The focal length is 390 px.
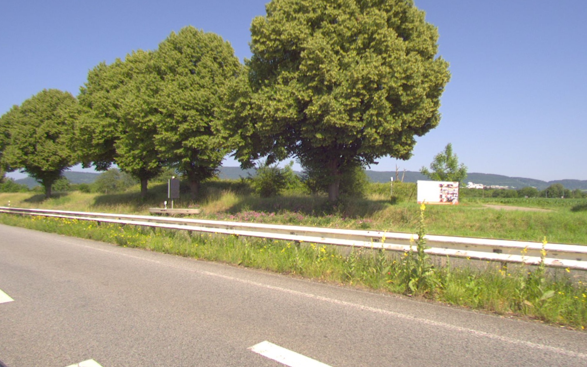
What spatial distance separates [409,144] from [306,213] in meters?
8.90

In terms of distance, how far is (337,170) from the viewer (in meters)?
25.5

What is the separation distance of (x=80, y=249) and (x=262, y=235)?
505 centimetres

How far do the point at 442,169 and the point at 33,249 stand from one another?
3645 cm

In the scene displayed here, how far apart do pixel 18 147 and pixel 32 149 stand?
1.68 metres

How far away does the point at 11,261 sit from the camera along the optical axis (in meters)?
8.71

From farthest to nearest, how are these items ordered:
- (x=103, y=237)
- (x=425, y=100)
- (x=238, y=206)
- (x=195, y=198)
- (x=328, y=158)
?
(x=195, y=198), (x=238, y=206), (x=328, y=158), (x=425, y=100), (x=103, y=237)

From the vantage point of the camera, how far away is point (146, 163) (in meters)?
42.0

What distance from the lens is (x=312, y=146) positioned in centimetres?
2582

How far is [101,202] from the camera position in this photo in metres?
50.4

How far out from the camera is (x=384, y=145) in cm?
2090

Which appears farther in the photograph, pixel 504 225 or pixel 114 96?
pixel 114 96

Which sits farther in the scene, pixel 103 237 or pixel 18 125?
pixel 18 125

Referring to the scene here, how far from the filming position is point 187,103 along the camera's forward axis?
31060 millimetres

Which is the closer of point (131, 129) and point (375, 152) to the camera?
point (375, 152)

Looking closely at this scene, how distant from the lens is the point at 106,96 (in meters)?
38.1

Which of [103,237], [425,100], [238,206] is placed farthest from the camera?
[238,206]

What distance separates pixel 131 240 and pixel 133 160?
90.2 ft

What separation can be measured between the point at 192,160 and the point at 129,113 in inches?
261

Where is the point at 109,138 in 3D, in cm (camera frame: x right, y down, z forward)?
(-1769, -426, 3787)

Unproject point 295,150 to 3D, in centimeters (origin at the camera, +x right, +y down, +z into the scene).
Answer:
(17, -226, 2778)

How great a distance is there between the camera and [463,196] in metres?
37.6

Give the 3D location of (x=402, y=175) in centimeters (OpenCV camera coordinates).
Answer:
(1777, -122, 6230)
